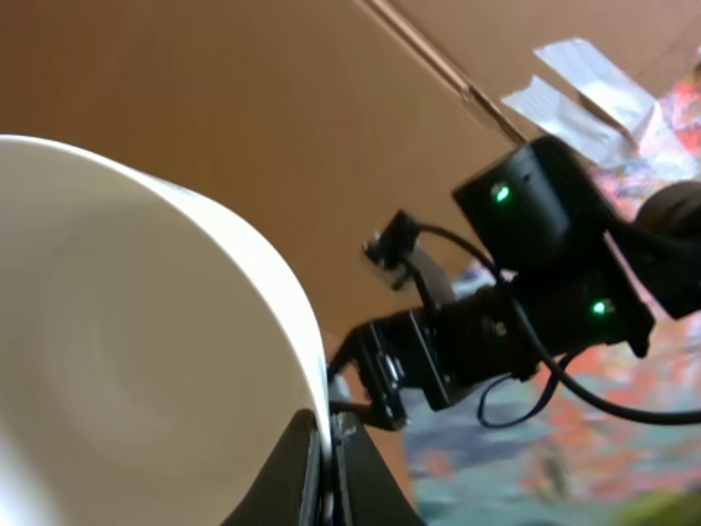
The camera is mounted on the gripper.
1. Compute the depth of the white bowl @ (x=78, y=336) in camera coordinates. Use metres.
approx. 0.126 m
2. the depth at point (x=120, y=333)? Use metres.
approx. 0.127 m
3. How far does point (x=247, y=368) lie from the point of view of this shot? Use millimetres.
approx. 122 mm
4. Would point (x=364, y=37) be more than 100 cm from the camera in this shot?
no
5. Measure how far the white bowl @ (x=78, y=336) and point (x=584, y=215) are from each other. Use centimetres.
approx. 25.9 cm
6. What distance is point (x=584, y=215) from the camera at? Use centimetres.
approx. 27.5 cm
